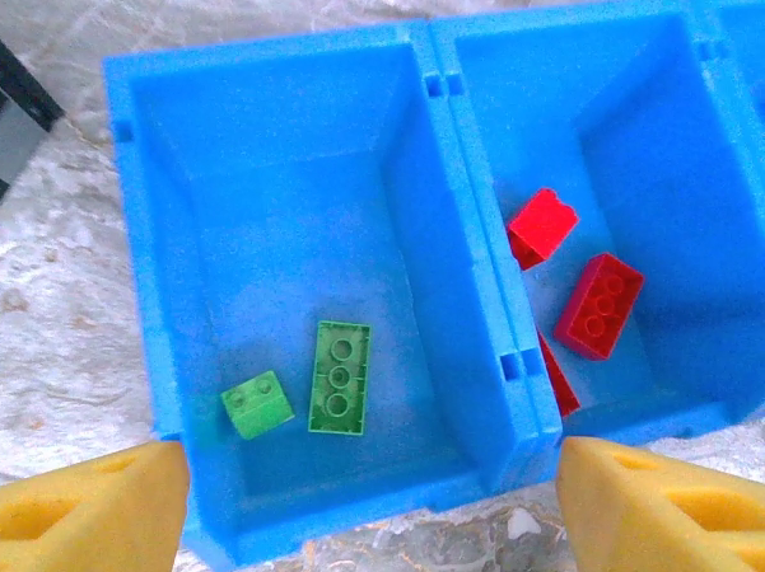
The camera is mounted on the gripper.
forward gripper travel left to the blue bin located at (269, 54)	18 centimeters.
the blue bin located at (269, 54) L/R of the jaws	Left.
